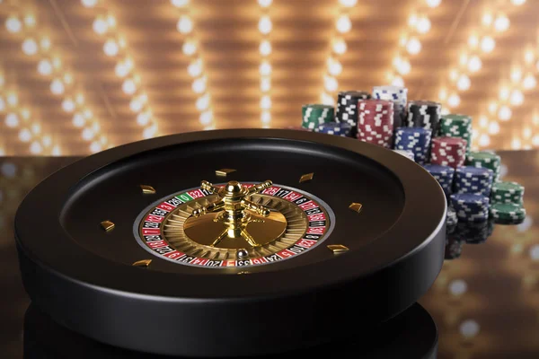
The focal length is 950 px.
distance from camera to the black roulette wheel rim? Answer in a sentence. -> Measured from the camera, the black roulette wheel rim is 84.7 centimeters away.
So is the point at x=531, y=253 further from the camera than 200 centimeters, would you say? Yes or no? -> no
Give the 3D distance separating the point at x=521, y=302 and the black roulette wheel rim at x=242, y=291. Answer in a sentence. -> Between the point at x=521, y=302 and the black roulette wheel rim at x=242, y=291, the distance is 34.9 centimeters.
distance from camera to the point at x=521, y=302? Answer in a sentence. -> The camera is separated from the point at x=521, y=302 by 102.7 centimeters.
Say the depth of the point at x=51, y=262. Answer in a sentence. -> From the viewpoint of this photo, the point at x=51, y=262 is 89.7 centimeters away.
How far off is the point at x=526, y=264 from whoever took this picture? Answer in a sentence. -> The depth of the point at x=526, y=264 is 111.1 centimeters.
